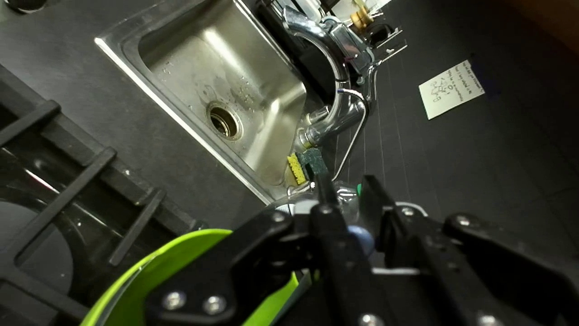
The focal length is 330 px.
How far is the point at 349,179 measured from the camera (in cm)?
81.9

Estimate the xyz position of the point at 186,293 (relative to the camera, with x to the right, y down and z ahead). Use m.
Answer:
(-0.026, 0.033, 0.083)

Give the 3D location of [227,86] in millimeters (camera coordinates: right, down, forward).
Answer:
(-170, -208, 900)

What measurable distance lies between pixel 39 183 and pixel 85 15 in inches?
11.70

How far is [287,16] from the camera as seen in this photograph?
626mm

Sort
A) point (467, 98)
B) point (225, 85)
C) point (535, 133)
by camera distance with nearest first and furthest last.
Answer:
point (535, 133)
point (467, 98)
point (225, 85)

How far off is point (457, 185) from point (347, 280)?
58.3 cm

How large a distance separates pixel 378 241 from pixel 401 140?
692 mm

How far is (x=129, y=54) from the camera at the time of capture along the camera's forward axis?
0.498 metres

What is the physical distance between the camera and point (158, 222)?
1.063 feet

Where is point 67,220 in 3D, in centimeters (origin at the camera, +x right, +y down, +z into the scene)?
(-20.4, 5.2, 30.4)

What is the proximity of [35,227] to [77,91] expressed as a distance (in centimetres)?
23.8

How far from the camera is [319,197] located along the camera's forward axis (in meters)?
0.148

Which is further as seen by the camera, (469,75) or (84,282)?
(469,75)

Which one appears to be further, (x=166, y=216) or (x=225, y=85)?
(x=225, y=85)

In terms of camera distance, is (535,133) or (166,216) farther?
(535,133)

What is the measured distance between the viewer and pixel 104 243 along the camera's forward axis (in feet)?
1.079

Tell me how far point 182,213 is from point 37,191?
0.409 ft

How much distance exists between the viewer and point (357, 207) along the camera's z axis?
1.383 feet

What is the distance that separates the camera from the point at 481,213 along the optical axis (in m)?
0.525

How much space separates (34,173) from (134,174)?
8.2 centimetres

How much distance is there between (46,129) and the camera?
284 mm

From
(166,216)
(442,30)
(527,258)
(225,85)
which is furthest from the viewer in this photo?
(442,30)
